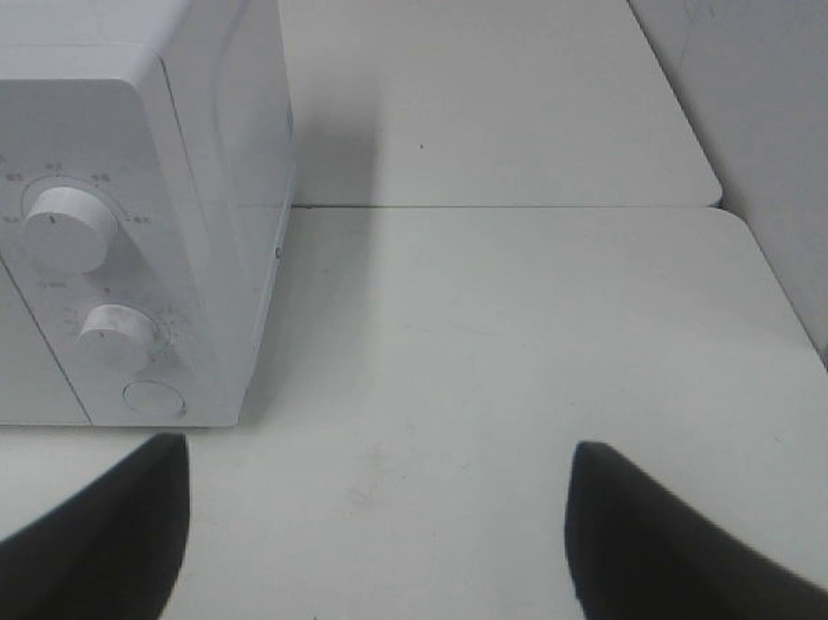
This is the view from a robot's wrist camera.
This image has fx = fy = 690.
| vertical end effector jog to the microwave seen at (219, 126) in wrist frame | 0.028 m up. |
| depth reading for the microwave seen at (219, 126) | 0.387 m. |
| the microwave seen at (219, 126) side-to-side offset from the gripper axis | 0.086 m to the left. |
